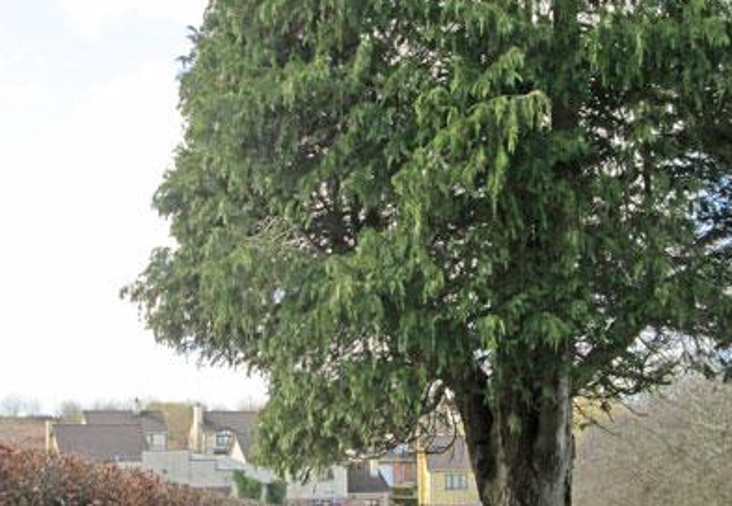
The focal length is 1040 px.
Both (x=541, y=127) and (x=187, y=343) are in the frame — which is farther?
(x=187, y=343)

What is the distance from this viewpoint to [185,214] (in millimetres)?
16554

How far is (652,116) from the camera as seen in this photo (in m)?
13.8

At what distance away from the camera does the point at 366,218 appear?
50.9 ft

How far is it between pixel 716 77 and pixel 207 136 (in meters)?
6.95

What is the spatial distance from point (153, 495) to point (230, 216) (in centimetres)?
568

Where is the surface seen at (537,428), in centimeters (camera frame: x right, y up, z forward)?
(273, -280, 1640)

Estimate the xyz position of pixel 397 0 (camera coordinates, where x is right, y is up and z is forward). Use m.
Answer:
(0.43, 3.44, 14.37)

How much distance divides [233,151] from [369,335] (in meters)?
3.22

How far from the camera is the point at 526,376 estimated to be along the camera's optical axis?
14241 millimetres

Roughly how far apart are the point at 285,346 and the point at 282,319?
398 millimetres

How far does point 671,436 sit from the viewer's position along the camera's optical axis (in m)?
29.3

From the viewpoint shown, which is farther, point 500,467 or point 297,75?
point 500,467

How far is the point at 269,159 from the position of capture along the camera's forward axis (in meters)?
14.7

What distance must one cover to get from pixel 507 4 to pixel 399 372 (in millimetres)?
5059

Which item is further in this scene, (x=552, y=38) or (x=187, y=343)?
(x=187, y=343)

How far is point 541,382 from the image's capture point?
563 inches

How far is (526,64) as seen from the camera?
13549mm

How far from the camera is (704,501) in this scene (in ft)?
93.0

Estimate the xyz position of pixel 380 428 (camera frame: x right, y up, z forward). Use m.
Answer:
(0.25, -2.90, 17.03)

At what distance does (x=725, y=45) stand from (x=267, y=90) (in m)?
5.94
